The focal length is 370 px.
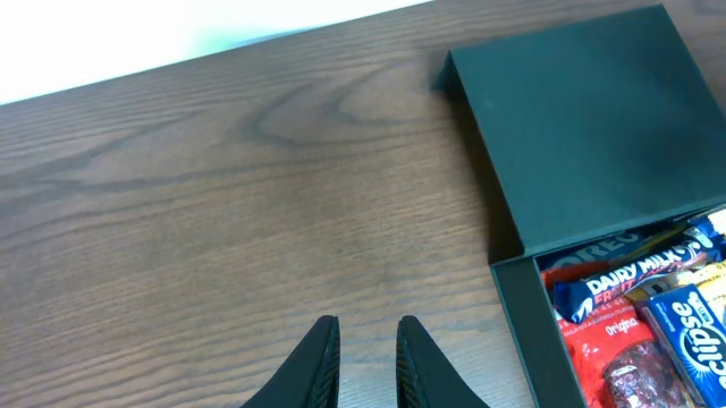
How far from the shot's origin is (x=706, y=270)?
0.919 feet

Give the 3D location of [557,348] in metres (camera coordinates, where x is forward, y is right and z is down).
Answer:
(0.259, 0.136, 0.102)

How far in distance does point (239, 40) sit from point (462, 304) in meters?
0.359

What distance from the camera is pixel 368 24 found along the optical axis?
16.04 inches

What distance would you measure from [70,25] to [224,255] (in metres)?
0.252

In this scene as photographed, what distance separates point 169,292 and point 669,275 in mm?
417

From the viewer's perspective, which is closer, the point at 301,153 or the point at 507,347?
the point at 507,347

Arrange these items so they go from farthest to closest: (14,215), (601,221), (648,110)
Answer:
1. (14,215)
2. (648,110)
3. (601,221)

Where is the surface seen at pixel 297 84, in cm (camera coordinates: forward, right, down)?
(38.7, -7.2, -12.6)

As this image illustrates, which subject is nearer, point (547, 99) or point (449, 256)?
point (547, 99)

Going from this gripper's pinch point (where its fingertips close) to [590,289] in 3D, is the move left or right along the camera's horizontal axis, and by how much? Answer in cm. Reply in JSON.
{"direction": "right", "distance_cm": 16.6}

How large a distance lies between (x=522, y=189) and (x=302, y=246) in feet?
0.647

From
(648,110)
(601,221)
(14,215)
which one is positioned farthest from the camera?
(14,215)

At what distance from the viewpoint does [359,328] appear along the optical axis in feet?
1.082

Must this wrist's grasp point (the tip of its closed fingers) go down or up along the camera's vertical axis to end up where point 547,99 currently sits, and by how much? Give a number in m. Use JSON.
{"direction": "up", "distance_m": 0.119}

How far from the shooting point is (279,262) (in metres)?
0.342

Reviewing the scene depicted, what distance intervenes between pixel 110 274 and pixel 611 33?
1.628ft

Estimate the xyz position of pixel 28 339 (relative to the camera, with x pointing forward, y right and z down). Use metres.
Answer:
(0.322, -0.297, 0.119)

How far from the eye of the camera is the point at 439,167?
1.207ft

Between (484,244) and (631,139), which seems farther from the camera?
(484,244)

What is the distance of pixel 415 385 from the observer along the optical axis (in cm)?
6.3

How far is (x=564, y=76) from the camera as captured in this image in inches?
11.93

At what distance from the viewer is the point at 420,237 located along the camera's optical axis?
0.350 m

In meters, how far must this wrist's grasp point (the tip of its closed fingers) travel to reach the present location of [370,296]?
0.247

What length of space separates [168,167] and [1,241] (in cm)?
16.4

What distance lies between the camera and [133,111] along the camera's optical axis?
1.234ft

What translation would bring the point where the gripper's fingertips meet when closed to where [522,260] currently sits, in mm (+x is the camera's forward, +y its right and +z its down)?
(188, 122, 9)
